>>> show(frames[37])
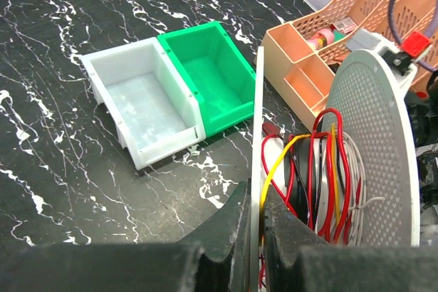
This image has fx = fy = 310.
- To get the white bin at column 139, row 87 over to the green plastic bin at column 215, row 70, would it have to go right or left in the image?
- right
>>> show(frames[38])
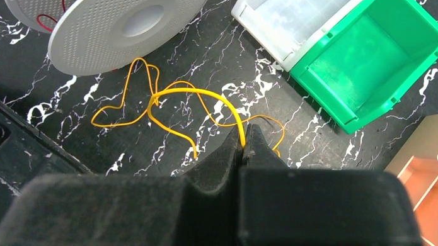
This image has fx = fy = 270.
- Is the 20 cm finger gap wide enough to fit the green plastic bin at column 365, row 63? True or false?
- true
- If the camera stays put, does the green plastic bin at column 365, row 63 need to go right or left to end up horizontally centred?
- left
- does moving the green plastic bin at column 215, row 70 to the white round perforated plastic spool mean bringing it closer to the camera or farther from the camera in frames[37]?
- closer
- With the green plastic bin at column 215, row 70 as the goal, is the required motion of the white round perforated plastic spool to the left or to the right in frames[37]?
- left
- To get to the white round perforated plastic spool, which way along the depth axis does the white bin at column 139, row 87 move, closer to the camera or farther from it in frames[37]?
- closer
